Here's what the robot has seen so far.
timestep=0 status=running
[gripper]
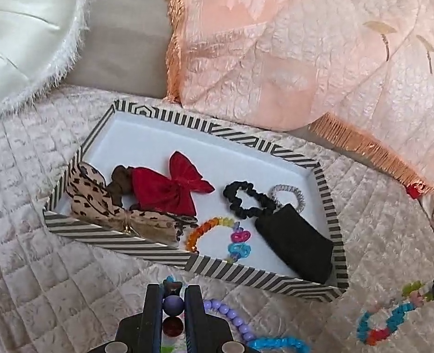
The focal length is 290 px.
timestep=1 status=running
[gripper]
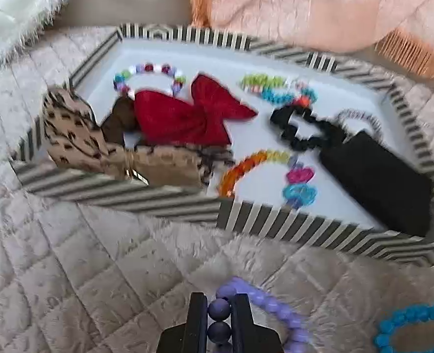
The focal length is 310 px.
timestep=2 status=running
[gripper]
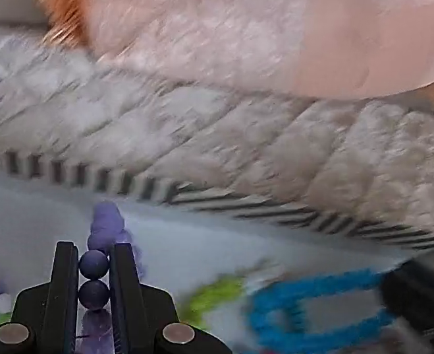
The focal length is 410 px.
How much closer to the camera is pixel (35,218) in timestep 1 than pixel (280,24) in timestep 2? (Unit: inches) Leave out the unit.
2.1
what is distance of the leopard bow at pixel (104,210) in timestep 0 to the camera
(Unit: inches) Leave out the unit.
10.4
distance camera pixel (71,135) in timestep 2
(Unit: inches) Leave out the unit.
8.6
